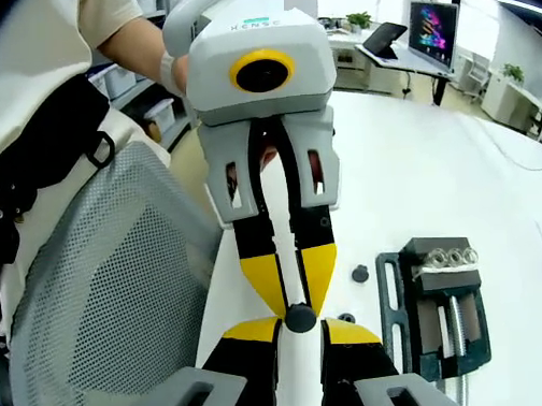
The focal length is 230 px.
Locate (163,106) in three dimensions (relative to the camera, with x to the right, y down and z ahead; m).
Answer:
(-0.909, -0.797, 1.638)

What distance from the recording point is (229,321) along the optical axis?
0.670ft

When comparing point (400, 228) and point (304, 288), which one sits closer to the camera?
point (304, 288)

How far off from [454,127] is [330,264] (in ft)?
1.90

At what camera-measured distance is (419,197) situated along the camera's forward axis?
0.932 ft

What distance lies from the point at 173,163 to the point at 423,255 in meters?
1.83

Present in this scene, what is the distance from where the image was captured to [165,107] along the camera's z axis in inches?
64.78

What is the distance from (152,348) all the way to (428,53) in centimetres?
101.3

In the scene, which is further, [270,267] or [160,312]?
[160,312]

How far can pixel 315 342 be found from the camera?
182 mm

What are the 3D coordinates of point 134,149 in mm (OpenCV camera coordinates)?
(-141, -55, 200)

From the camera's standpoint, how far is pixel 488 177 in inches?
11.73

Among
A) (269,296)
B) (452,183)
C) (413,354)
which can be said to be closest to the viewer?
(269,296)

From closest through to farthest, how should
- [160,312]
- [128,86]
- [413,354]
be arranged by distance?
[413,354] < [160,312] < [128,86]

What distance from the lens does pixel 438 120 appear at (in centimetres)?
44.3

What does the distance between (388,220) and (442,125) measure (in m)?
0.39

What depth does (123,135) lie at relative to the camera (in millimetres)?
190

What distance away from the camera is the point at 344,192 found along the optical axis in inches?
11.93

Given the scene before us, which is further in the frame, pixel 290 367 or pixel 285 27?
pixel 290 367

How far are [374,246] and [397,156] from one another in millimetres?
199

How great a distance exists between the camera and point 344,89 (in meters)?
2.41

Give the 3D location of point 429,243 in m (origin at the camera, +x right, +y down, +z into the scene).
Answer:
(0.159, 0.041, 0.188)

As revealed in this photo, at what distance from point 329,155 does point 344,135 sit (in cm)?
31.0
